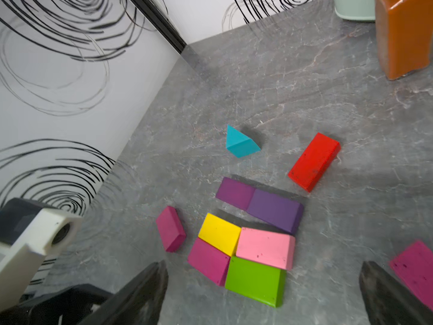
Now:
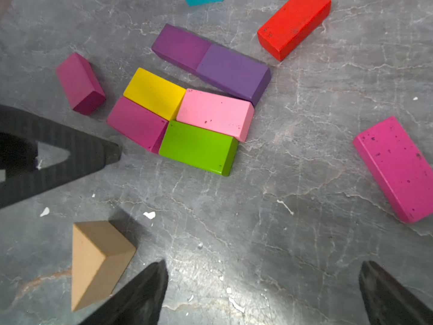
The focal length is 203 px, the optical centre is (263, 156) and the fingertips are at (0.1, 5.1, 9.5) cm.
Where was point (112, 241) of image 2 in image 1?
out of view
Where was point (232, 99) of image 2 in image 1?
[276, 234]
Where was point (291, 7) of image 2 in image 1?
[309, 153]
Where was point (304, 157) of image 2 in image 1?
[347, 283]
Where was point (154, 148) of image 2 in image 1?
[221, 282]
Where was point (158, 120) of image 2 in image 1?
[223, 257]
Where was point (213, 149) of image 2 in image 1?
[265, 281]
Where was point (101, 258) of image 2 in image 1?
out of view
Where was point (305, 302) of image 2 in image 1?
out of view
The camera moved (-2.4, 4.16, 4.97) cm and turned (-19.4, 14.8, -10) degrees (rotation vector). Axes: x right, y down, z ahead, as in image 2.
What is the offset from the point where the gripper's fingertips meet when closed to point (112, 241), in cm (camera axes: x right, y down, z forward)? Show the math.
Match in image 1: out of view, so can't triangulate
Depth ≈ 16.0 cm
Right of the camera ≈ -11.9 cm
Down from the camera ≈ 6.3 cm
From the fingertips = (right, down, depth) - fingertips = (-11.9, 6.3, 16.0) - (0.1, 5.1, 9.5) = (-12.0, 1.2, 6.5) cm
Between the fingers? no
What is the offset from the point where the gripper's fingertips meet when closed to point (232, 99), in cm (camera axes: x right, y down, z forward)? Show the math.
Match in image 1: (276, 234)
Lens distortion: small, but non-square pixels can throw off triangulation
Depth ≈ 16.6 cm
Right of the camera ≈ -2.5 cm
Down from the camera ≈ -4.3 cm
From the fingertips = (right, down, depth) - fingertips = (-2.5, -4.3, 16.6) - (0.1, 5.1, 9.5) = (-2.6, -9.4, 7.1) cm
Between the fingers? no
